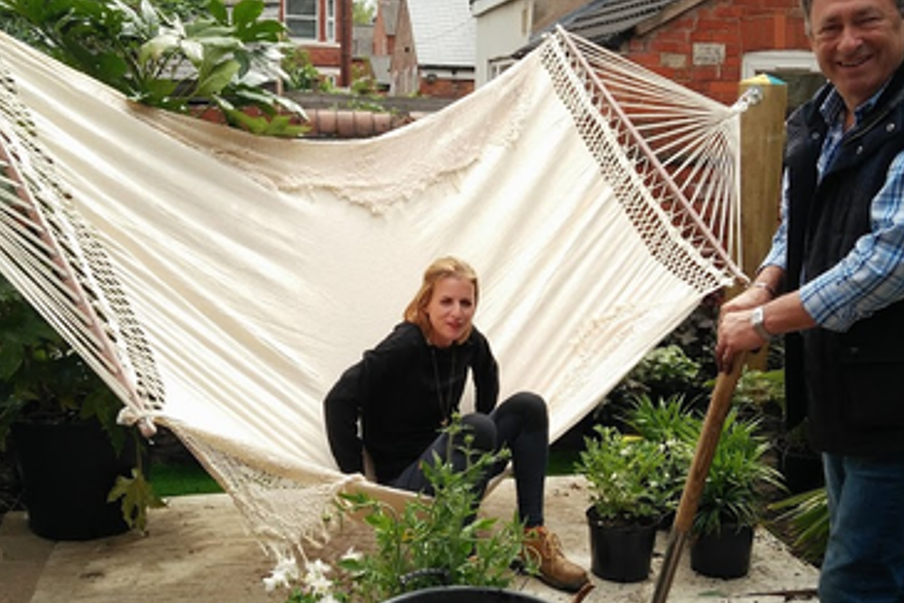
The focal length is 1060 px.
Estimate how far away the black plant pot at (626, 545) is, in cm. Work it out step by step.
Opposite edges: (590, 507), (646, 579)
Real size: about 22.6 cm
Size in pixels = sqrt((646 - 590)^2 + (579 - 507)^2) = 91 px
Distance from the camera = focal length * real size / size in pixels = 1060 * 22.6 / 91 = 263.3 cm
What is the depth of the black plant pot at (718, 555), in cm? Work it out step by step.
Opposite edges: (689, 552), (752, 552)
Real size: about 15.7 cm
Size in pixels = 752 - 689 = 63 px
Distance from the camera = focal length * real size / size in pixels = 1060 * 15.7 / 63 = 264.2 cm
